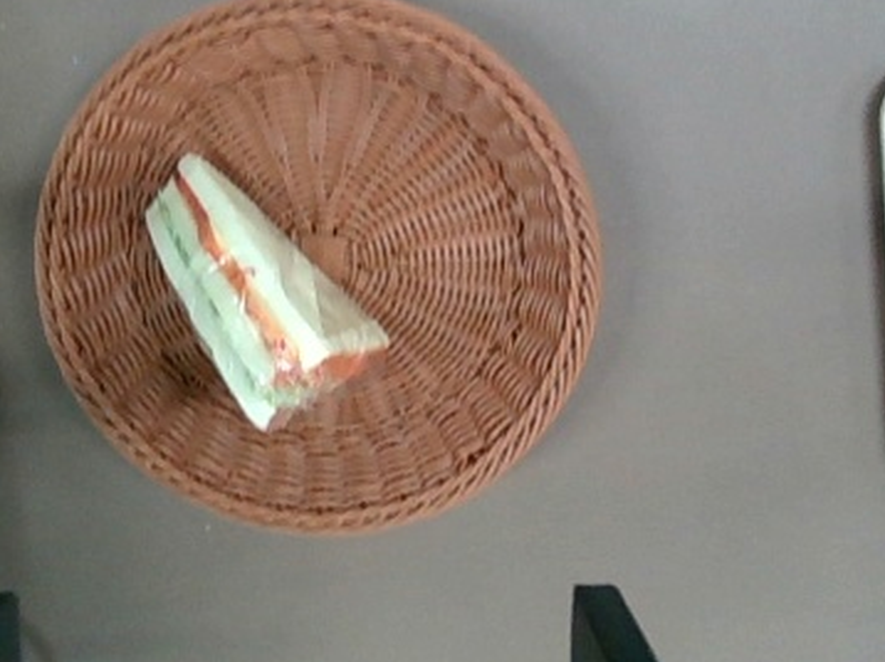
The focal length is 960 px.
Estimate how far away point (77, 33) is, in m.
0.527
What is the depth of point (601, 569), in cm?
58.7
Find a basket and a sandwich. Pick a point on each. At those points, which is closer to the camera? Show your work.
Basket: at (480, 137), depth: about 51.6 cm
Sandwich: at (255, 297), depth: about 45.4 cm
Comparison: 45.4 < 51.6
Closer: sandwich
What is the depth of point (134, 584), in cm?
58.8
